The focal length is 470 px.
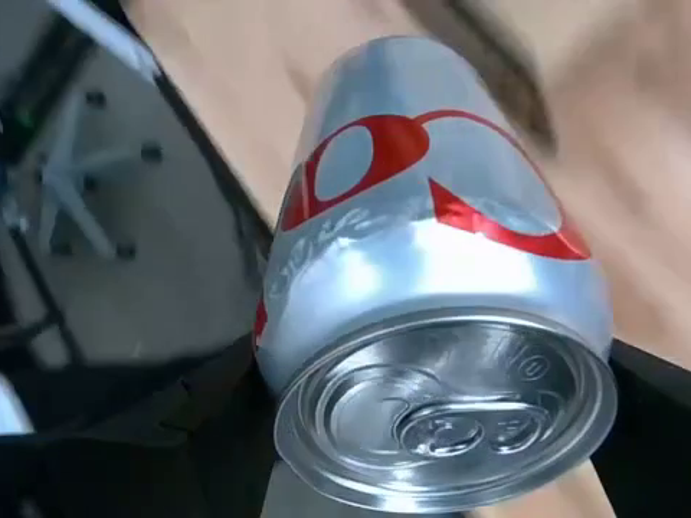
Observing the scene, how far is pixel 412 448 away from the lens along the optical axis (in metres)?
0.09

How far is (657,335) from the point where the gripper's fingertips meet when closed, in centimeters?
30.0

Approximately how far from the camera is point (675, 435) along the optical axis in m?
0.06

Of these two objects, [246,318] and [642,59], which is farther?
[246,318]

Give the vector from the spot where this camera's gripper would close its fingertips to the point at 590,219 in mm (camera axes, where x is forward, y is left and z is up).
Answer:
(236, -169, 49)

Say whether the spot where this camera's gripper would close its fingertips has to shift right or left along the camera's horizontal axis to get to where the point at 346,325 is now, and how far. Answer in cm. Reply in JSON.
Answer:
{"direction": "left", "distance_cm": 2.1}

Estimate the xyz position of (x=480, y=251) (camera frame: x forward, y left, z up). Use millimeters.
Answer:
(71, -21, 1)

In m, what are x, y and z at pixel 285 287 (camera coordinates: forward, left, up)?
(0.080, 0.010, -0.005)

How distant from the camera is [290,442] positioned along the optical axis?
0.271 feet

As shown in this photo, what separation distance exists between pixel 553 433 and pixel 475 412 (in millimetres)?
16

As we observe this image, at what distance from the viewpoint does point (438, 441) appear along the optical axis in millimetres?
84

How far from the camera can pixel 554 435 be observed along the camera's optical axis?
0.08 meters

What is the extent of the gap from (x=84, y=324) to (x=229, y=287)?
798 mm

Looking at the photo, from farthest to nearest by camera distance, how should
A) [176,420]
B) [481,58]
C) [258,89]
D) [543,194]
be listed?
1. [258,89]
2. [481,58]
3. [543,194]
4. [176,420]

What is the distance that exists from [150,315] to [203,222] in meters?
0.43

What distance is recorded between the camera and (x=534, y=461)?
85 mm

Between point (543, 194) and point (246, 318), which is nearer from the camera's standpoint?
point (543, 194)

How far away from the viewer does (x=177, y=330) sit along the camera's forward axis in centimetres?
173.7

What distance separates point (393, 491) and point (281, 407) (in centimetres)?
3.1

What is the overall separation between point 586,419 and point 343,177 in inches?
2.43

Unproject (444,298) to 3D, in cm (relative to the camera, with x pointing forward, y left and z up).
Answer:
(6.9, -1.5, -0.6)

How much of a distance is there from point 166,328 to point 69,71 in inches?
49.51

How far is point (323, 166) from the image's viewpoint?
0.10 meters

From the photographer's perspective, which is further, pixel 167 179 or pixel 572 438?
pixel 167 179

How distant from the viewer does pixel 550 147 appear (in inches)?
14.09

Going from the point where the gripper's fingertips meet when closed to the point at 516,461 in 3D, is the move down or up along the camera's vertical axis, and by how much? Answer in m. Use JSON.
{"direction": "down", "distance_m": 0.020}

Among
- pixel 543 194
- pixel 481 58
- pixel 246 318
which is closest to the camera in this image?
pixel 543 194
